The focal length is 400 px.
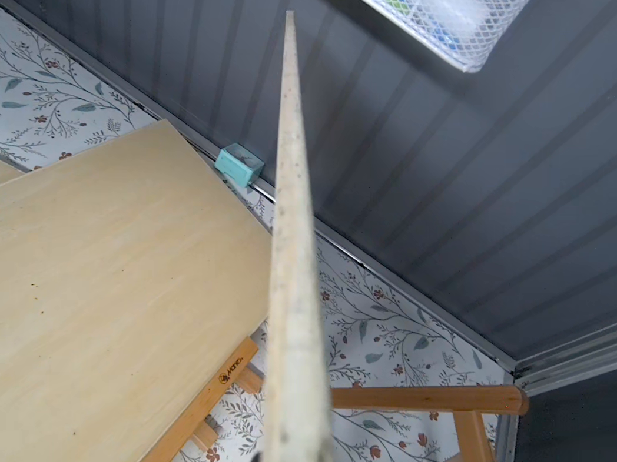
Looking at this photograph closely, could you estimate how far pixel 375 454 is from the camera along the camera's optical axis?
1.593 ft

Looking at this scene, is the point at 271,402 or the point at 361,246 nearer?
the point at 271,402

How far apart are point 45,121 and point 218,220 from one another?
0.282 metres

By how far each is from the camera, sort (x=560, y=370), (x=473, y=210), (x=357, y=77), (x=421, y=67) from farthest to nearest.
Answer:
(x=560, y=370), (x=473, y=210), (x=357, y=77), (x=421, y=67)

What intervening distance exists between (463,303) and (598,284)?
178mm

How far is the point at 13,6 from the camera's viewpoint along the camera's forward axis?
65.0cm

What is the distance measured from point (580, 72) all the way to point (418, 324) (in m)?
0.368

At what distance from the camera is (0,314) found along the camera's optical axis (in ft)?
1.140

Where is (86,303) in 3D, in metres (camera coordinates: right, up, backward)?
(-0.225, -0.069, -0.391)

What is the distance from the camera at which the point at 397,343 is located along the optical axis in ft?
1.921

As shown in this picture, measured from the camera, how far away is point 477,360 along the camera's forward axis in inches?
24.54

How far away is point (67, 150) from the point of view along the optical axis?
54.6 cm

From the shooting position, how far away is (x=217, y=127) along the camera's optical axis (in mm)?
643

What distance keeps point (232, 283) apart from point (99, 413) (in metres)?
0.199

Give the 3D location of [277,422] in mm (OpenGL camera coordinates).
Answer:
(-6, -33, -71)

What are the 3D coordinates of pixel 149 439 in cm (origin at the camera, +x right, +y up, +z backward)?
(-14.8, -18.2, -35.7)

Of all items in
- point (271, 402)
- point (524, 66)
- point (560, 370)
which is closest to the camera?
point (271, 402)

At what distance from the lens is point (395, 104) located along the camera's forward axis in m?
0.495

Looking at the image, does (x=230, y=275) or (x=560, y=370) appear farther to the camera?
(x=560, y=370)

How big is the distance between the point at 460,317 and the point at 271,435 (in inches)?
25.59

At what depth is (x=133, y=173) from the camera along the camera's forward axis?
49.8 centimetres

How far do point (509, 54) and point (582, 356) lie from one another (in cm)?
42.0

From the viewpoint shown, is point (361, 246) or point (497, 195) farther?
point (361, 246)
